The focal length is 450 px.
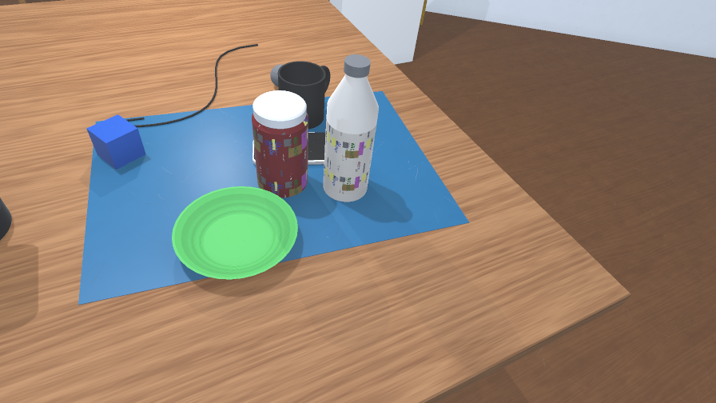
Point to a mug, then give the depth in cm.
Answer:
[307,92], 68.6 cm

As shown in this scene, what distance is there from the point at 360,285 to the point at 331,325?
6.4 cm

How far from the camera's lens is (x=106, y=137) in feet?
1.99

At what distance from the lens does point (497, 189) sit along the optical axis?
0.68 meters

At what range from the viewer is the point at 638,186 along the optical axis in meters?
1.99

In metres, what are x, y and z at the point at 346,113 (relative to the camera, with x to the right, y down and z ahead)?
(-0.014, -0.103, 0.528)

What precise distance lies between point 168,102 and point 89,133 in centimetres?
16.3

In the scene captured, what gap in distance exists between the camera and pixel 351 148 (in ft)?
1.84

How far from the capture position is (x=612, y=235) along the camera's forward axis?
5.788ft

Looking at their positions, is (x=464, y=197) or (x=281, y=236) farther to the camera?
(x=464, y=197)

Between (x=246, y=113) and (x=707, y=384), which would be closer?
(x=246, y=113)

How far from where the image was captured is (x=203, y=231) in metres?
0.56

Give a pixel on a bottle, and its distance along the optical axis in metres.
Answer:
(350, 133), 0.543 metres

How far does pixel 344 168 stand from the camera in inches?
22.97

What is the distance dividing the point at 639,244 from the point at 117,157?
1.83m

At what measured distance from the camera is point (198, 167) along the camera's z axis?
64.9 cm

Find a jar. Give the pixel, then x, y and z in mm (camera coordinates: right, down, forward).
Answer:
[280, 142], at (-94, -72, 546)

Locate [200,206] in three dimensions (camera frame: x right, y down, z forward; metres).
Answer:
(-0.202, 0.007, 0.573)

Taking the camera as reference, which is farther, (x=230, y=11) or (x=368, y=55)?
(x=230, y=11)

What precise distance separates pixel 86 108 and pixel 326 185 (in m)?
0.42
